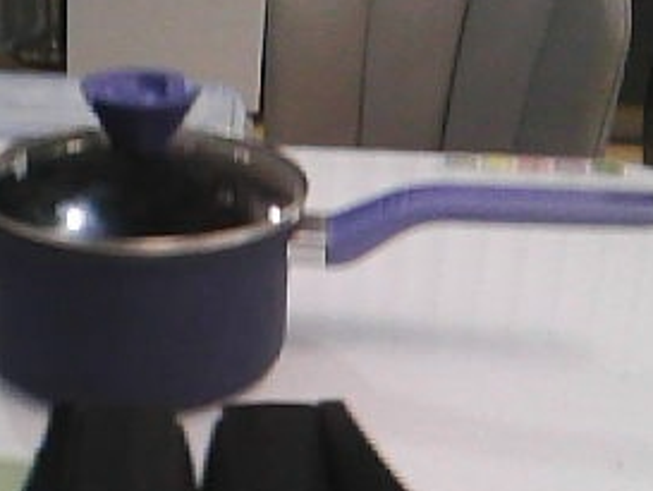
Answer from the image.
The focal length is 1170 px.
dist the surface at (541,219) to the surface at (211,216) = 166 mm
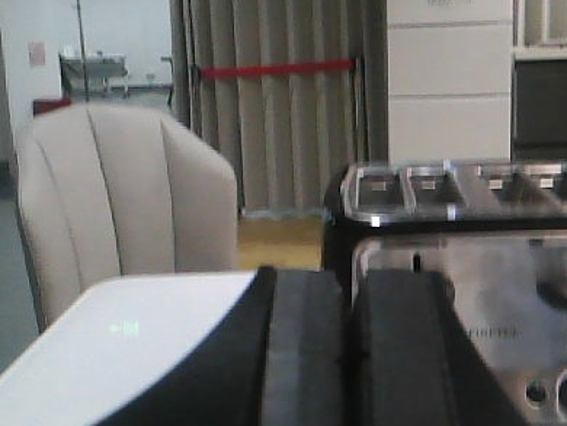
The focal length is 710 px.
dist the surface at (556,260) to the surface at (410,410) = 459 mm
